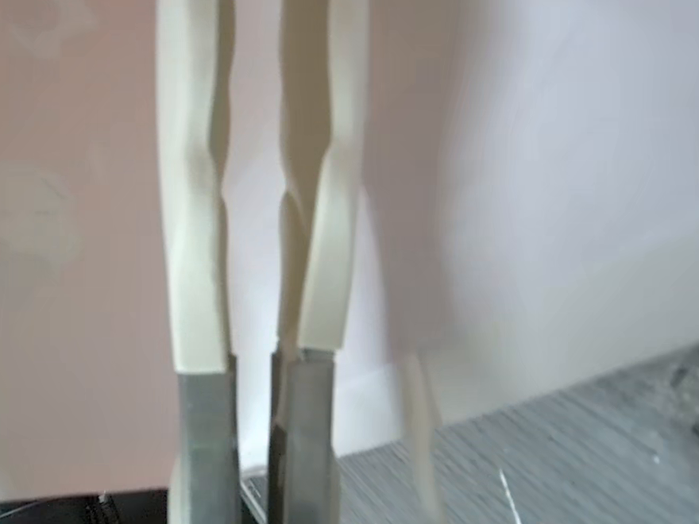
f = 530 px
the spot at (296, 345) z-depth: 71 mm
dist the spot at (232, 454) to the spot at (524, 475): 101 mm
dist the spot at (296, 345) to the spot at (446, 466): 112 mm
